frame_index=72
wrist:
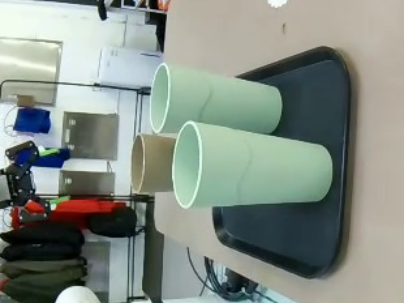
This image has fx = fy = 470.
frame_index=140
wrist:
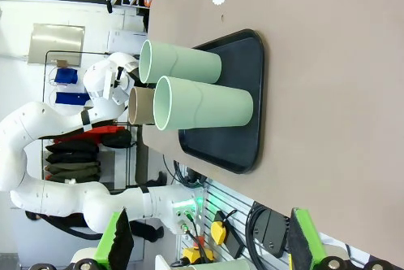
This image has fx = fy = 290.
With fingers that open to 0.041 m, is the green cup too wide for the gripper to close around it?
yes
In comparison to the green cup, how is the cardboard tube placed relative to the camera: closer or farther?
farther
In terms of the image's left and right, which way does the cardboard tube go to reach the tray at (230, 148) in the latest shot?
right
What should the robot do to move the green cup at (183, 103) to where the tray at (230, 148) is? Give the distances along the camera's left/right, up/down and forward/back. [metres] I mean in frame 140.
right by 0.084 m, down by 0.073 m and forward by 0.136 m
